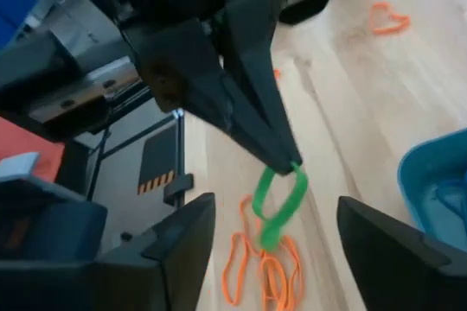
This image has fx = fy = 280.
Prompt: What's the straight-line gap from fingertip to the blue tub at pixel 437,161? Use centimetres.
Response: 18.8

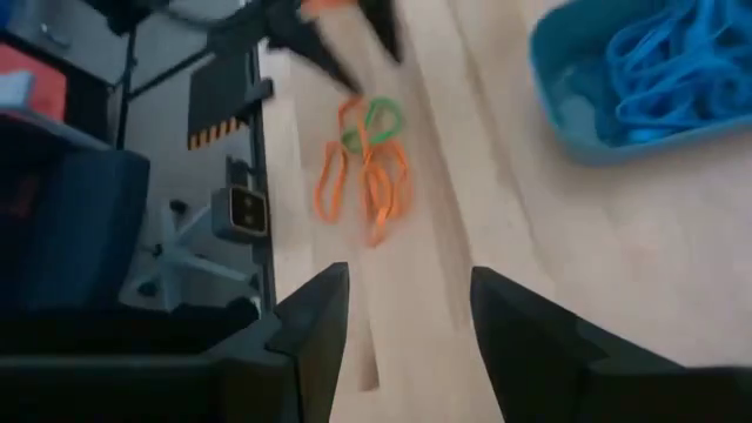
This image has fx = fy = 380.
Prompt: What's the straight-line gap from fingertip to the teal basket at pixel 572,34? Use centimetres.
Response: 24.4

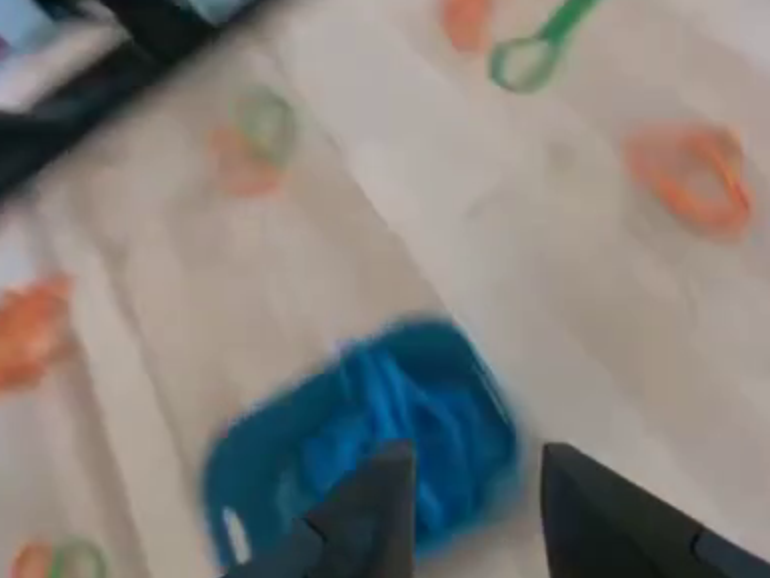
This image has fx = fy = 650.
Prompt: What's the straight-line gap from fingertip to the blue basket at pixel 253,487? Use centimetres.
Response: 26.9

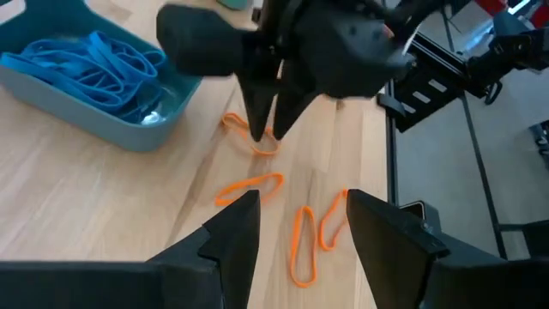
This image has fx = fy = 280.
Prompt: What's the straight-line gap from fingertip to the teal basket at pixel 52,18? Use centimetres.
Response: 28.9

